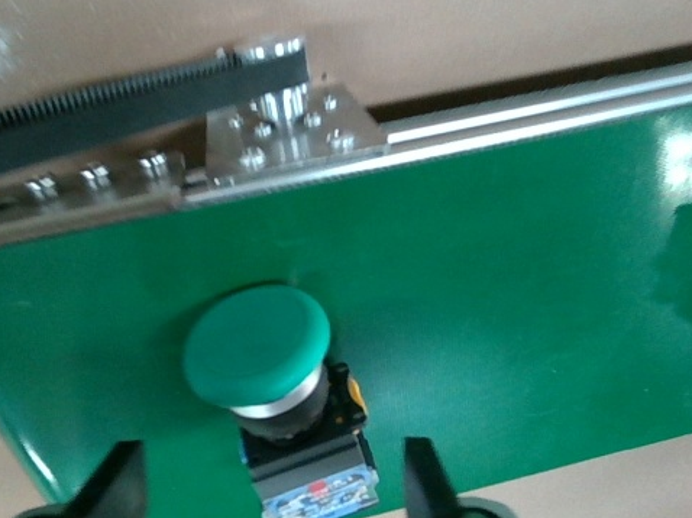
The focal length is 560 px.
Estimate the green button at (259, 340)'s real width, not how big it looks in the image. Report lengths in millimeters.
42
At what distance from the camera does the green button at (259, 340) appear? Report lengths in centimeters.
16.0
